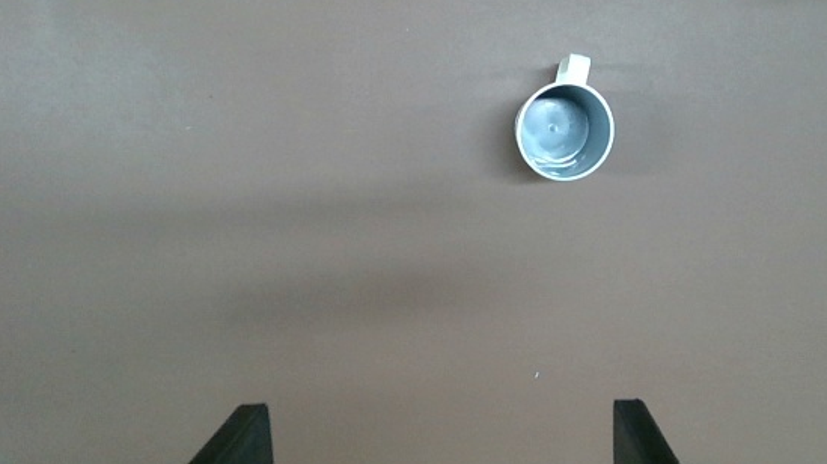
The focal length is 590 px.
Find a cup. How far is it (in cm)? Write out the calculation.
Location: (564, 124)
Opposite edges: (532, 167), (598, 93)
Size in pixels = √((598 - 532)² + (167 - 93)²) = 99 px
Real size ≈ 9.6 cm
Depth = focal length · real size / size in pixels = 590 · 9.6 / 99 = 57.2 cm
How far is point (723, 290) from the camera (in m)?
0.610
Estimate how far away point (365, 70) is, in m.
0.579
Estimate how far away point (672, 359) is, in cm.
62.1
